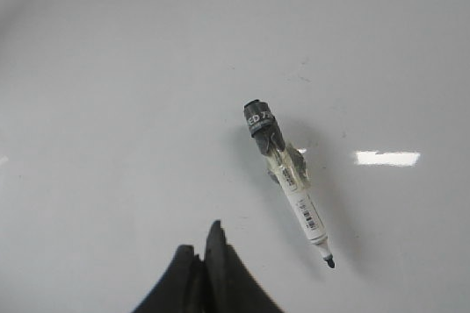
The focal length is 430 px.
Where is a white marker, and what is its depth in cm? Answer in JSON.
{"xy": [291, 183], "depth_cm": 32.2}
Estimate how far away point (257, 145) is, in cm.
32.8
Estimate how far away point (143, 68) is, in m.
0.362
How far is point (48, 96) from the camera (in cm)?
36.6
